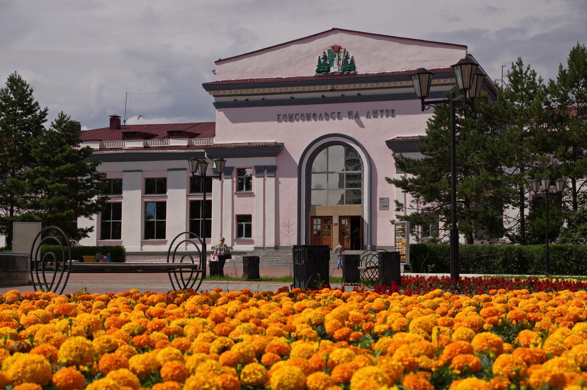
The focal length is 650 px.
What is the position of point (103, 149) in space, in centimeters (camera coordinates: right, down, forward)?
(-1224, -290, 4200)

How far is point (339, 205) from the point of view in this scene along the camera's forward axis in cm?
3769

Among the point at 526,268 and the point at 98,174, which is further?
the point at 98,174

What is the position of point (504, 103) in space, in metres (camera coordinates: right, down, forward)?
(9.50, -4.12, 29.28)

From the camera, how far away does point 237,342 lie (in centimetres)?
415

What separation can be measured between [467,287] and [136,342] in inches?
349

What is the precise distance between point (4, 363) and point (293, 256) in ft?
28.3

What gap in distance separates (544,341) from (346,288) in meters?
12.4

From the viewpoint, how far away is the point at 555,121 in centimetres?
2800

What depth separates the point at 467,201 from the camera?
2925 cm

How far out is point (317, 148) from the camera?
38.1 metres

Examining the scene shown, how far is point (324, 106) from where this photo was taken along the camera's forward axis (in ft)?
125

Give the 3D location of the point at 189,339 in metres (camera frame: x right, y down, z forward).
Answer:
(-0.65, 0.90, 4.03)

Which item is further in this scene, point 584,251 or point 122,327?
point 584,251

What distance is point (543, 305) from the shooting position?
6.19 metres

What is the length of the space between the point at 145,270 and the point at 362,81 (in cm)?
2748

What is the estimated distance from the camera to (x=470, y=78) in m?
12.3

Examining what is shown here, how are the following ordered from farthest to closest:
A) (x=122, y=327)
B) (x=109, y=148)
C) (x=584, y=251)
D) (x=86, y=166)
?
1. (x=109, y=148)
2. (x=86, y=166)
3. (x=584, y=251)
4. (x=122, y=327)

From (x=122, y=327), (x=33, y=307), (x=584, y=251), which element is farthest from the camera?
(x=584, y=251)

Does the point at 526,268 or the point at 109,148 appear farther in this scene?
the point at 109,148

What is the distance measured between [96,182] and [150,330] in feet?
110

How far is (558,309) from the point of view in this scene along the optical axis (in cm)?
570

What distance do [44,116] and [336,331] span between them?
3578 centimetres
